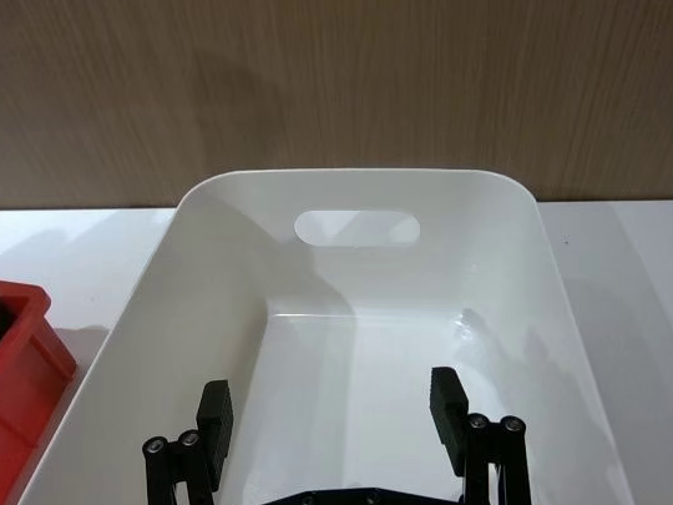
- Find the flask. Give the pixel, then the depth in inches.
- There isn't a flask in this view.
- Which of the spot at [239, 150] and the spot at [229, 501] is the camera farther from? Answer in a sentence.
- Between the spot at [229, 501] and the spot at [239, 150], the one that lies farther from the camera is the spot at [239, 150].
- Give the depth of the white box at [347, 178] relative to the camera. Answer in a sentence.
- The distance from the camera to the white box at [347, 178] is 11 inches.
